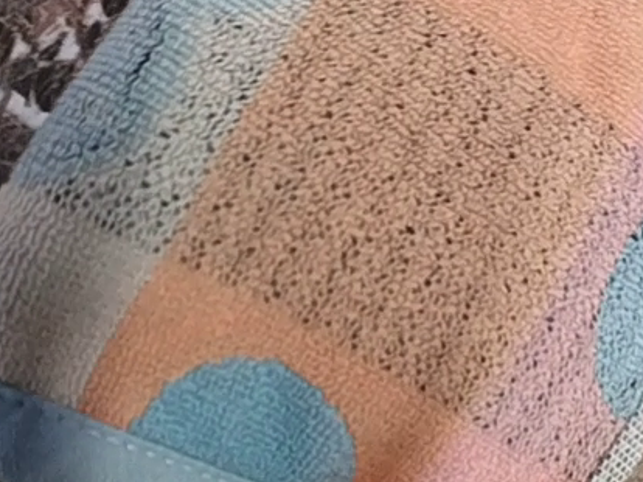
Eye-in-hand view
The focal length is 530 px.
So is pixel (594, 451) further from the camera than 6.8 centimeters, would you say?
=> yes
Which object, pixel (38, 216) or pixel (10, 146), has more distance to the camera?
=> pixel (10, 146)
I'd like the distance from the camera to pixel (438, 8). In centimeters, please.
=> 9.0 centimeters
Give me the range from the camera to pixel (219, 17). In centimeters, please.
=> 8.6 centimeters
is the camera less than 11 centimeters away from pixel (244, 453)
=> yes
